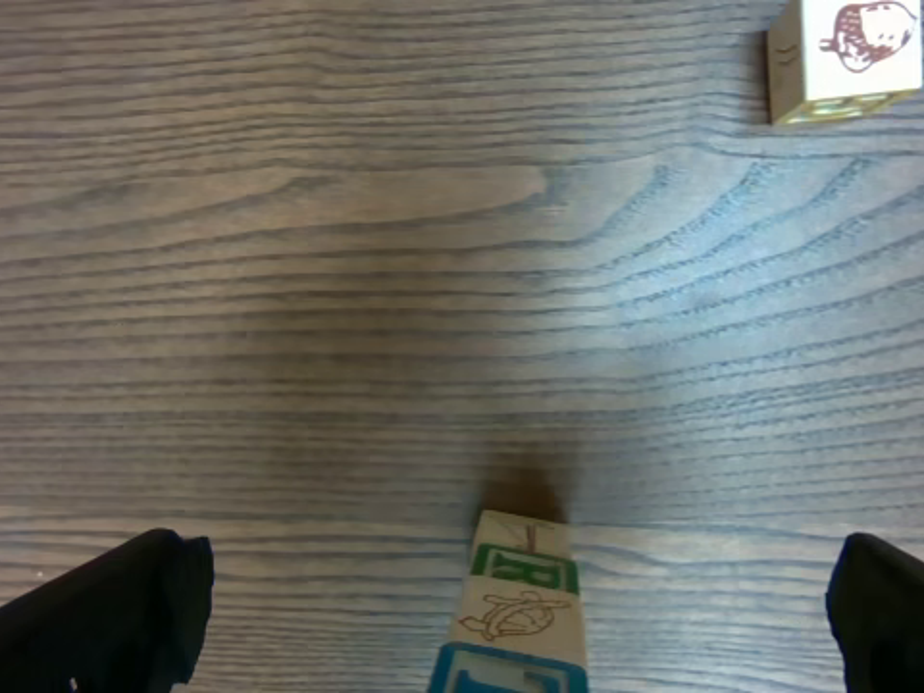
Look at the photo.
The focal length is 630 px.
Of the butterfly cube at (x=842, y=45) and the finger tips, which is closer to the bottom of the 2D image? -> the finger tips
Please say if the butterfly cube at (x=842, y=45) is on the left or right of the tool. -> right
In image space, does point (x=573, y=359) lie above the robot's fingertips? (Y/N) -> Y
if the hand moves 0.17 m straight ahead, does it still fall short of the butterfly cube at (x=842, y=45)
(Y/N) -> N
